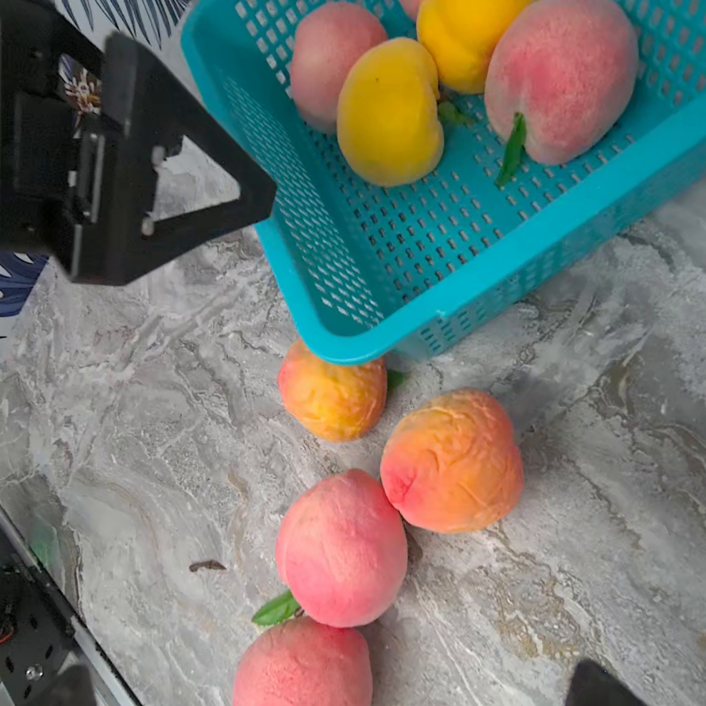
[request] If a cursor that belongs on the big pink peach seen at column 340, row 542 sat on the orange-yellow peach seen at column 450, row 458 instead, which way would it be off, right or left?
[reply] right
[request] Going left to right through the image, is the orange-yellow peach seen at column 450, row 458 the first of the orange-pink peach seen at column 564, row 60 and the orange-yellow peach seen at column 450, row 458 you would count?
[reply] yes
